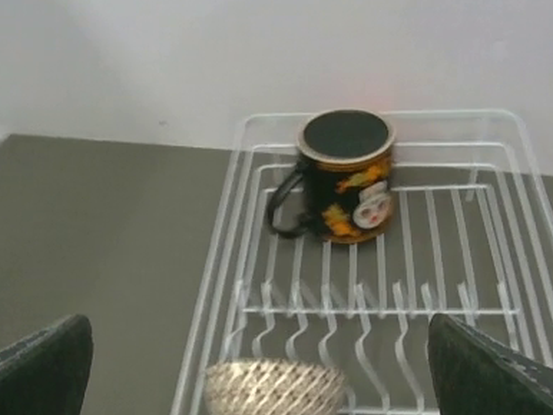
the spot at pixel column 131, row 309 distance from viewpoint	61.1 centimeters
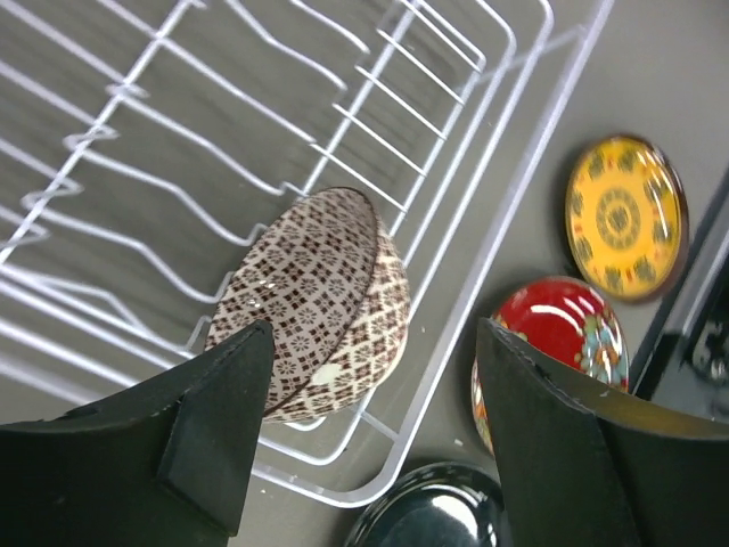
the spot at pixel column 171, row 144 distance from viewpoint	25.7 centimeters
